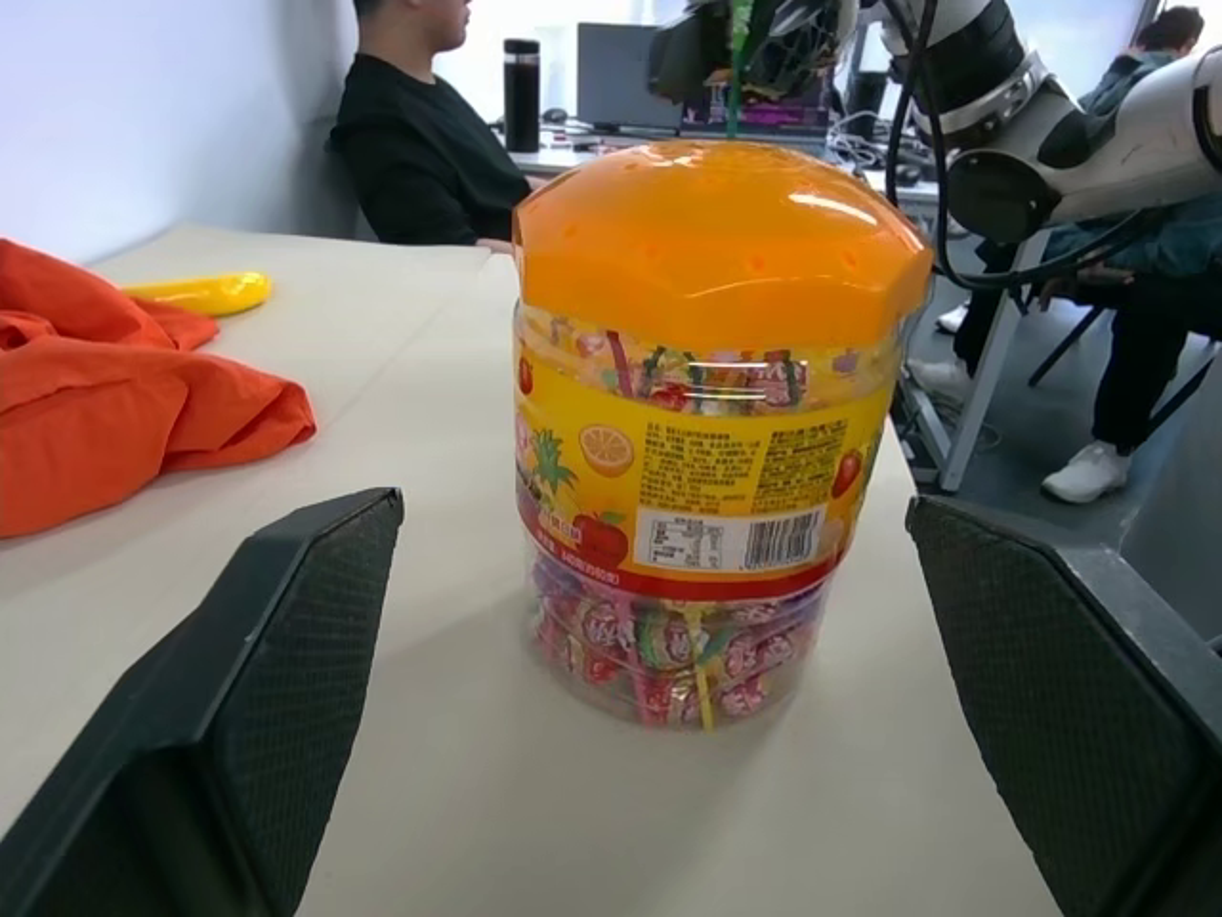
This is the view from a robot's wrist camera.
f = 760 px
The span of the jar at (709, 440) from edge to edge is 11.5 centimetres.
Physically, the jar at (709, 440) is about 19.8 centimetres in length.
